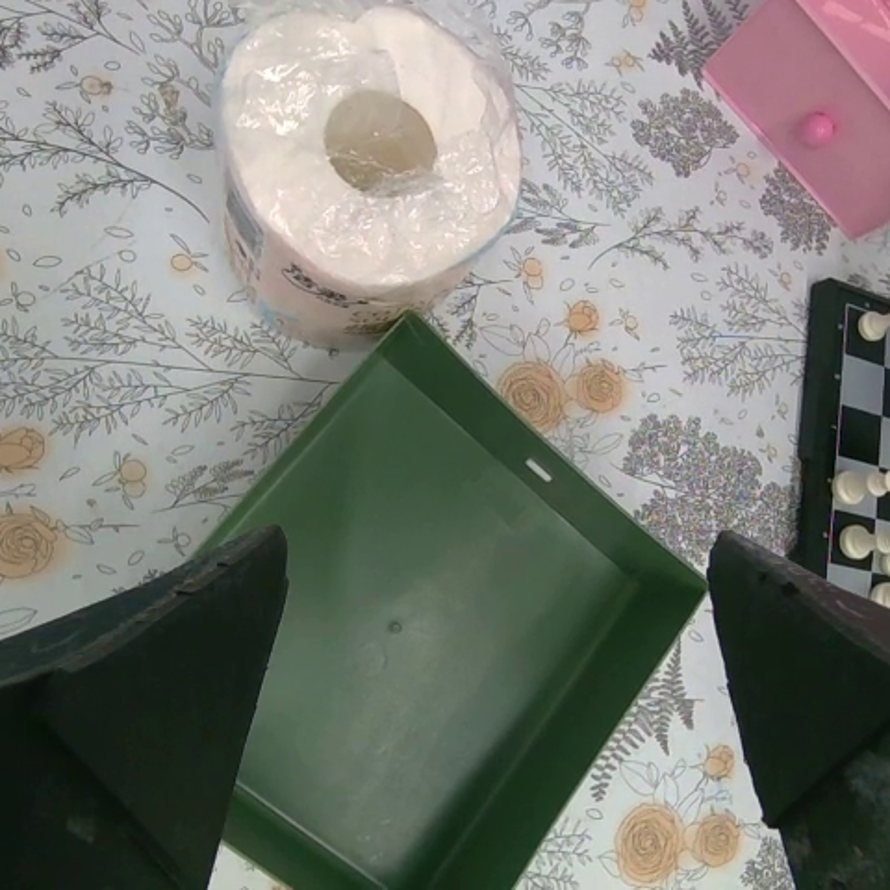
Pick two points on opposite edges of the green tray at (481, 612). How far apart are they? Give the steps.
Actual size ≈ 19.7 cm
Opposite edges: (238, 848), (574, 470)
Apparent size = √((574 - 238)² + (848 - 470)²) = 506 px
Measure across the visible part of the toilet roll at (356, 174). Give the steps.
Actual size ≈ 10.4 cm
Opposite edges: (227, 178), (520, 170)
Apparent size = √((520 - 227)² + (178 - 170)²) = 293 px
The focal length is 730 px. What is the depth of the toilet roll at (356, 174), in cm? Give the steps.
Depth = focal length × actual size / apparent size = 730 × 10.4 / 293 = 25.9 cm
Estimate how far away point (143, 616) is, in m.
0.094
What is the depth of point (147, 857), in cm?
9.2
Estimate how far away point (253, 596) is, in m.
0.130
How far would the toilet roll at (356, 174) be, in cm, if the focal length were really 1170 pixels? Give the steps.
Depth = focal length × actual size / apparent size = 1170 × 10.4 / 293 = 41.5 cm
